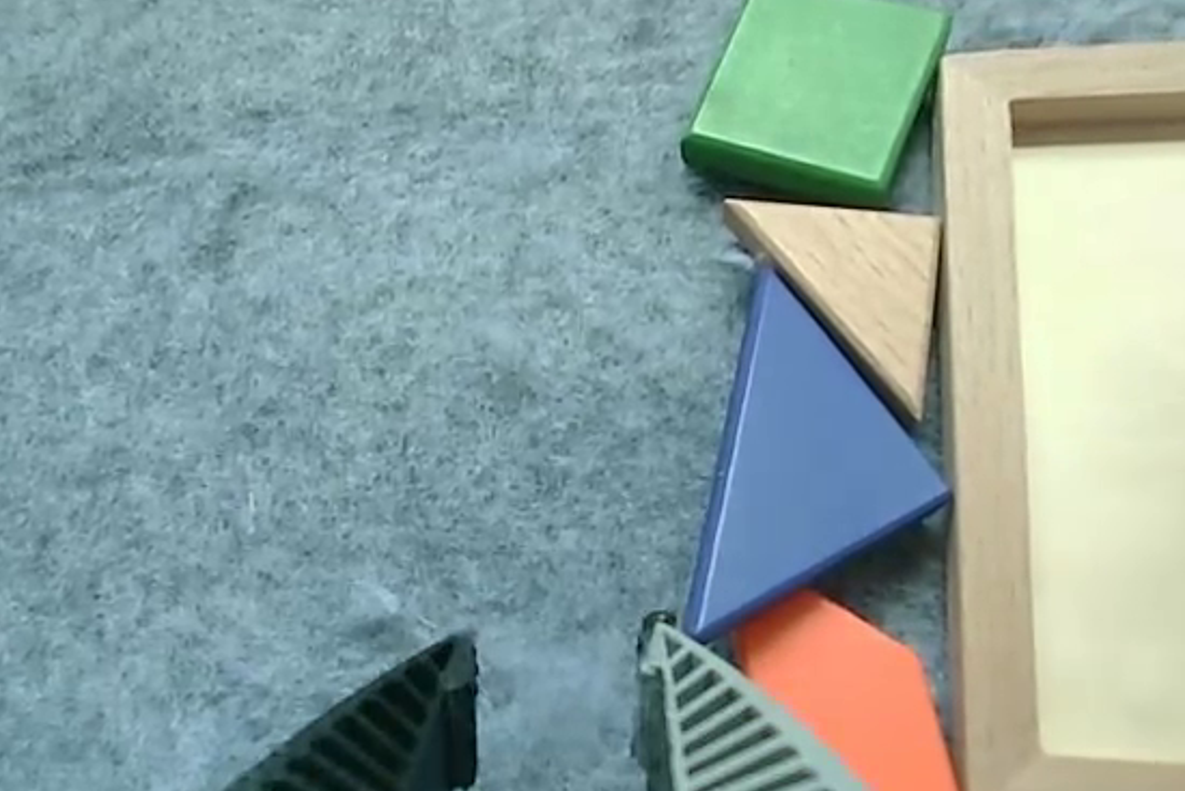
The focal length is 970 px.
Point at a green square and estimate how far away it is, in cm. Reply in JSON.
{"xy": [819, 87], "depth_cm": 16.1}
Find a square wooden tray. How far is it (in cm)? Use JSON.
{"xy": [977, 462], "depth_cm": 14.3}
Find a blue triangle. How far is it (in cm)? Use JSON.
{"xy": [802, 475], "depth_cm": 14.3}
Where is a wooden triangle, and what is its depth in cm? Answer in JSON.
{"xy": [862, 279], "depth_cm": 15.2}
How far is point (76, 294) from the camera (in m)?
0.194
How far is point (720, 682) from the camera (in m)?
0.109
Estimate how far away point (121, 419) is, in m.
0.184
